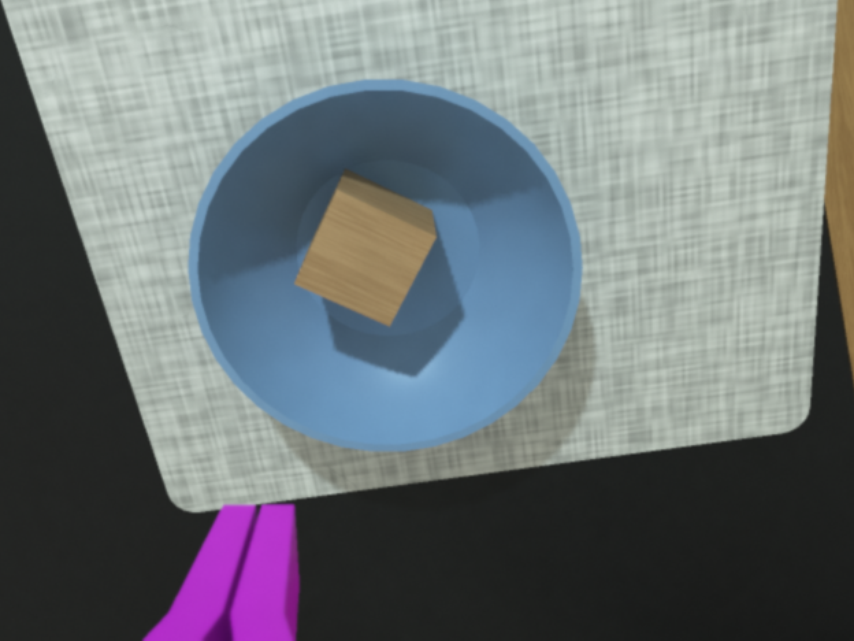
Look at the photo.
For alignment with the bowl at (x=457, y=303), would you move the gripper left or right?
From what I can see, right.
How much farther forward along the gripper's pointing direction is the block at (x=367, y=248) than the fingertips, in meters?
Close to 0.116 m.
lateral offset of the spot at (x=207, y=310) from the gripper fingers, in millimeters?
Just about 39 mm left.
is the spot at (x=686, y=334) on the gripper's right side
Yes.
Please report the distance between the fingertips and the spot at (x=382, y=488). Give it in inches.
Close to 7.3 in.
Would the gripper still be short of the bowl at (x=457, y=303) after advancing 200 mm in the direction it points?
No.
